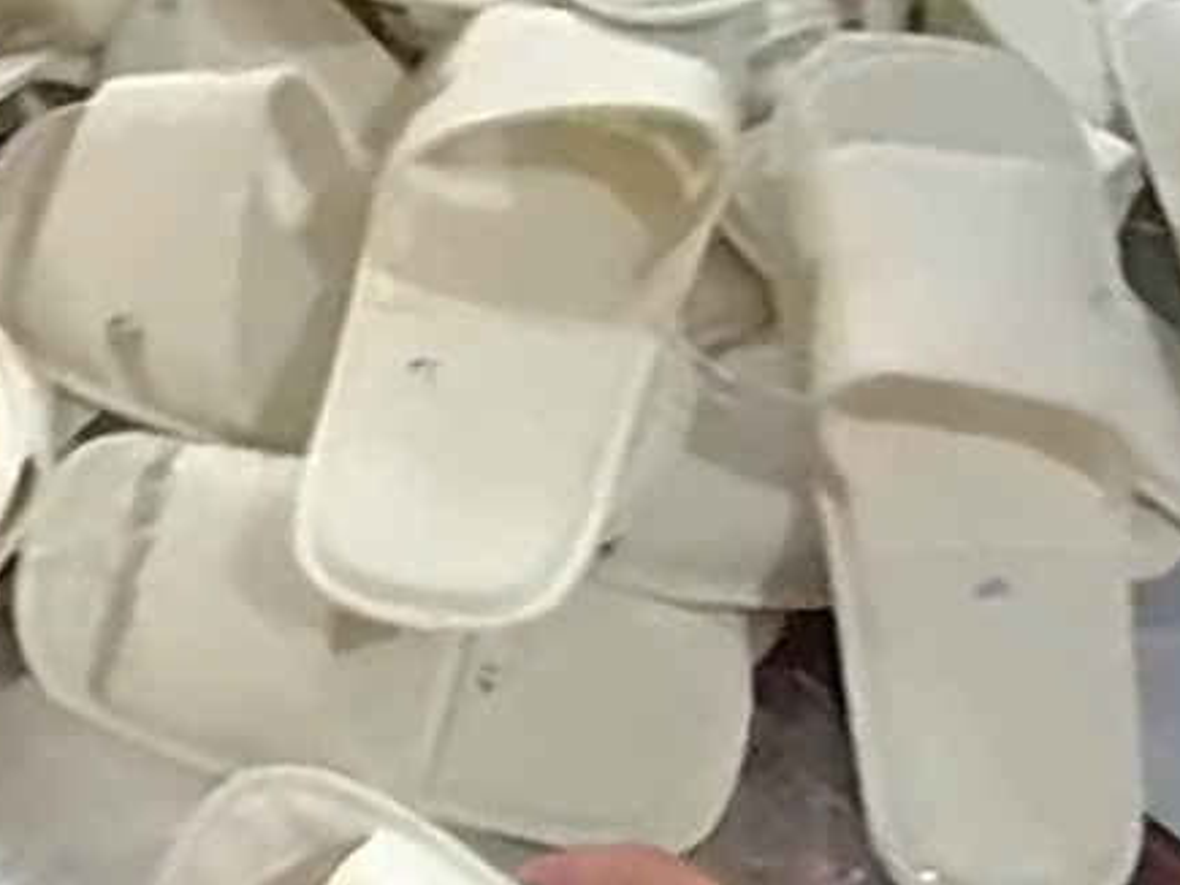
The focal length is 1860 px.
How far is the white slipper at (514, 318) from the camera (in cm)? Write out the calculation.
Opposite edges: (609, 30), (392, 626)
Real size across the view ≈ 20.0 cm
Size in pixels = sqrt((609 - 392)^2 + (626 - 30)^2) = 634 px
Depth = focal length * real size / size in pixels = 1860 * 20.0 / 634 = 58.7 cm
